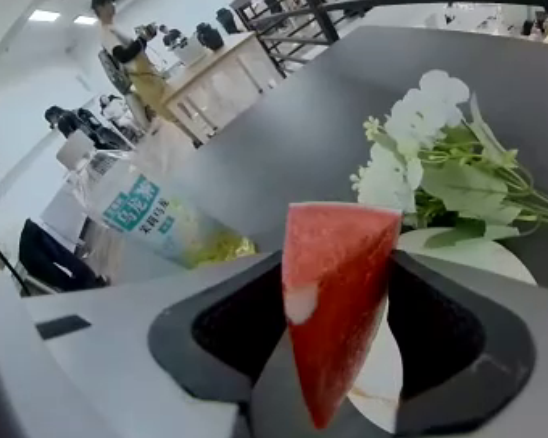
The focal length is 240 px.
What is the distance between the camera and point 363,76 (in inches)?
13.60

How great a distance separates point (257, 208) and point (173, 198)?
5.26 inches

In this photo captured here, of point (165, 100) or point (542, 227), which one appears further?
point (165, 100)

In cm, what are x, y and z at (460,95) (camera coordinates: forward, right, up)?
(10.8, 11.4, 7.1)

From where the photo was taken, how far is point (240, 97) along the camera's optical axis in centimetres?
269.4

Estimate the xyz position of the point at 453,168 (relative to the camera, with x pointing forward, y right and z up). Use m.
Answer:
(0.131, 0.117, 0.027)

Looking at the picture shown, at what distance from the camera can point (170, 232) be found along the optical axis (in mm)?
223

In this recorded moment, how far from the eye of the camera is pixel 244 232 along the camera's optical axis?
0.332 meters

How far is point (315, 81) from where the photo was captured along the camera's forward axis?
433mm

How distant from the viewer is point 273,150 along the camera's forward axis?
1.270ft

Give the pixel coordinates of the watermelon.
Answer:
(332, 280)

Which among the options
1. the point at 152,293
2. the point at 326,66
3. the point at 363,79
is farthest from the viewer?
the point at 326,66

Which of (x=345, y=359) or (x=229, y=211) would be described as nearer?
(x=345, y=359)

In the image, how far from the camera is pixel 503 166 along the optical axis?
0.115 metres

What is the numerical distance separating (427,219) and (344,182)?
4.56 inches

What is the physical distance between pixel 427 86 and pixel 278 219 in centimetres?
22.3

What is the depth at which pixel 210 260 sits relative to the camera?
0.834 ft

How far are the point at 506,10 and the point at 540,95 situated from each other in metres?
5.208
